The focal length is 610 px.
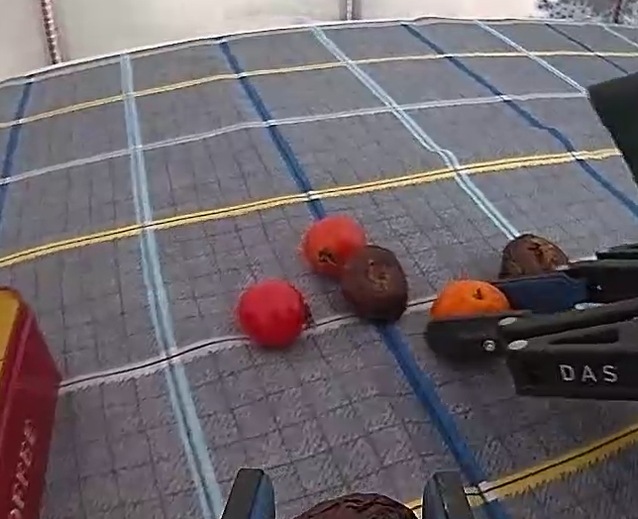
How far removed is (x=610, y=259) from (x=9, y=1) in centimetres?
96.8

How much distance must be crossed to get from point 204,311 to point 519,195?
0.219m

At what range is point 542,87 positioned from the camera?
53.7 cm

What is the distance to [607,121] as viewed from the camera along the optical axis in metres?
0.166

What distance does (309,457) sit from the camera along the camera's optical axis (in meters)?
0.237

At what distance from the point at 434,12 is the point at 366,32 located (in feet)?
1.376

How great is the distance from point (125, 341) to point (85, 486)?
0.082 m

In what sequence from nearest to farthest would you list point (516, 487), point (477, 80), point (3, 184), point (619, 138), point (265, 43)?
point (619, 138) → point (516, 487) → point (3, 184) → point (477, 80) → point (265, 43)

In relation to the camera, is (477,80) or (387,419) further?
(477,80)

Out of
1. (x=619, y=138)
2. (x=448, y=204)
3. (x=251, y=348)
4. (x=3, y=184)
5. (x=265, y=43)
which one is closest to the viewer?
(x=619, y=138)

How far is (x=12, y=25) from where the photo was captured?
0.870m

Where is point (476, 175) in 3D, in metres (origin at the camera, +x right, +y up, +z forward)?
(0.106, 0.058, 0.404)

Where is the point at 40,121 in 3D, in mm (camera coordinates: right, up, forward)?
(-246, 127, 491)

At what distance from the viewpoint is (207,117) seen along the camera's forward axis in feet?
1.561

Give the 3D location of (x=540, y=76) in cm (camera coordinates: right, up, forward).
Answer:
(21.8, 18.7, 56.3)

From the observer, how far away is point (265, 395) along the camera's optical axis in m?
0.261

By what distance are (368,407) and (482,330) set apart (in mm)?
59

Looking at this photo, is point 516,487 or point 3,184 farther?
point 3,184

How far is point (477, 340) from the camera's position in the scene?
0.804 feet

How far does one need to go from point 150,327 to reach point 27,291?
0.283 ft

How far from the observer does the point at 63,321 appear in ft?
0.978

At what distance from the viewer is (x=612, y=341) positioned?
0.602ft

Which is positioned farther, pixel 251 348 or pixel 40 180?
pixel 40 180
